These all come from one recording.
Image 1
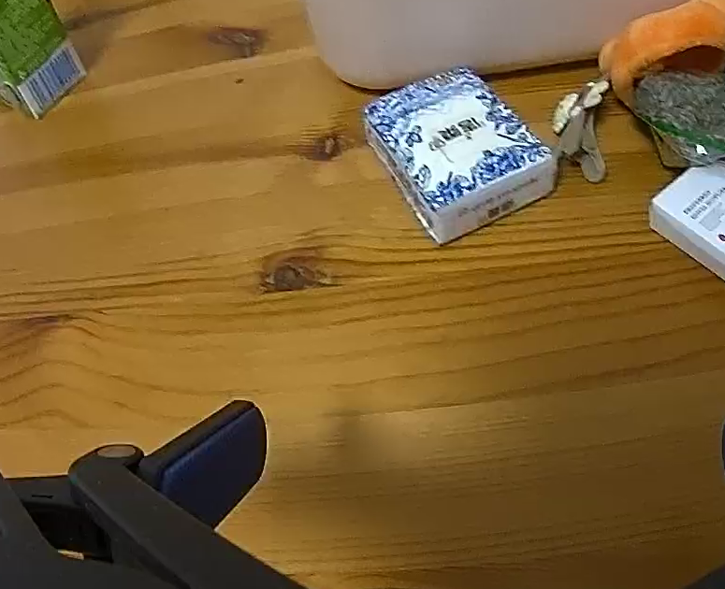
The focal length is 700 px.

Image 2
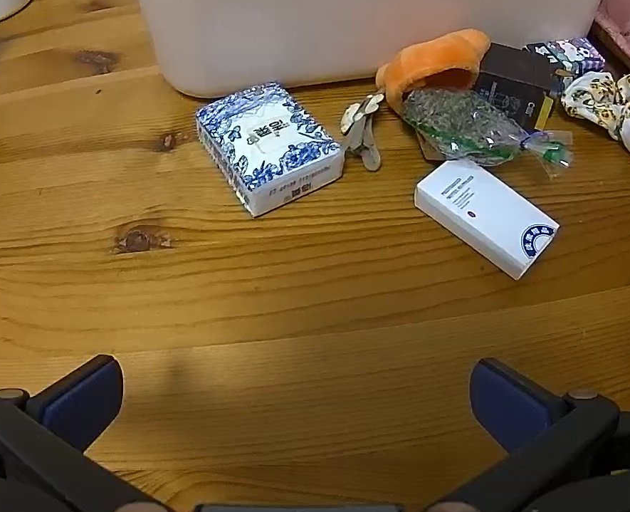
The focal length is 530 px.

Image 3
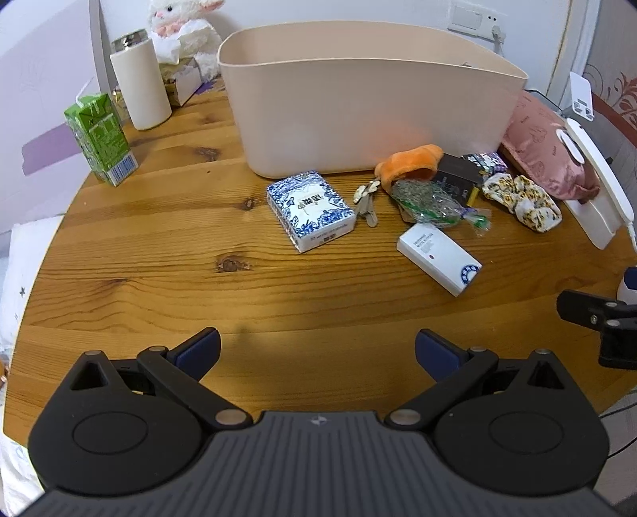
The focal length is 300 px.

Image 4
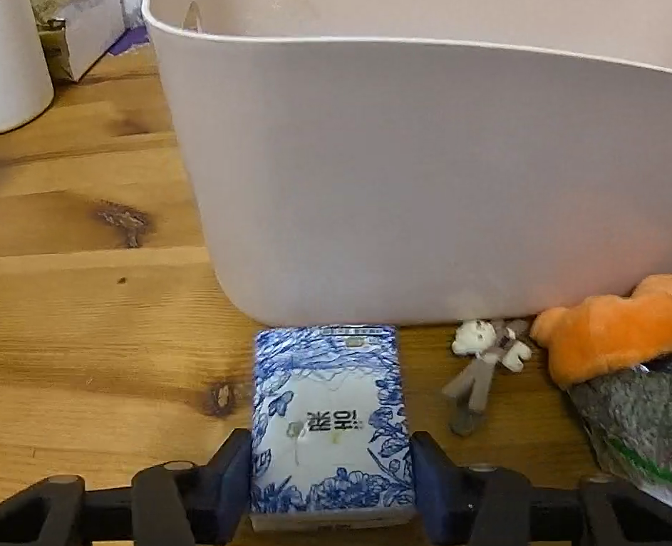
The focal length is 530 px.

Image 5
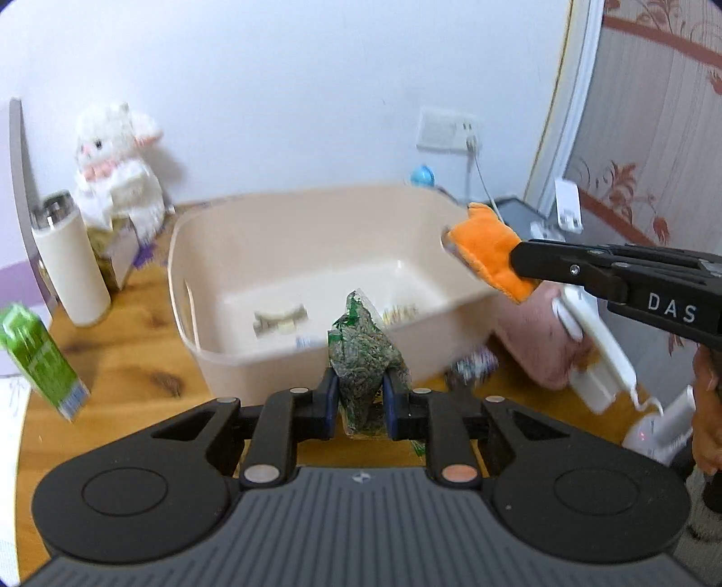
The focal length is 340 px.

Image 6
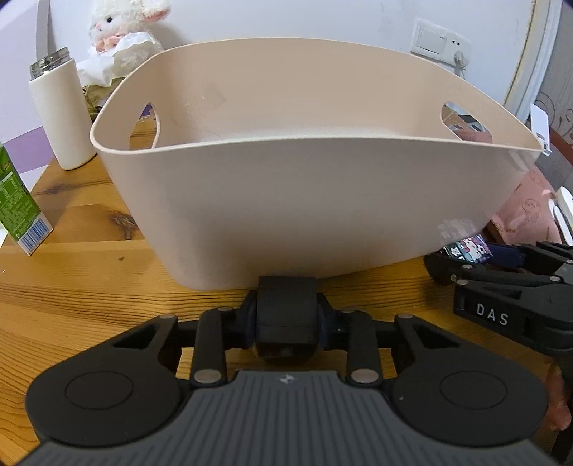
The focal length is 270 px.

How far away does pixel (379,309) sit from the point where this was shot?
17.4cm.
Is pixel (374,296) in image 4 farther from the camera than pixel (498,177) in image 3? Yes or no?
No.
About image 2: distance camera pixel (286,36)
25.0cm.
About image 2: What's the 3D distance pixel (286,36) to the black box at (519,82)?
12.2cm.
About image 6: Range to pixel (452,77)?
21.1cm.
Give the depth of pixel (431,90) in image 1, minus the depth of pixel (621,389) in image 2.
6.9cm.
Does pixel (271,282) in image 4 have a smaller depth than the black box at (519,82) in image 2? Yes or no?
Yes.
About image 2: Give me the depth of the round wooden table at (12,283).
22.1cm.
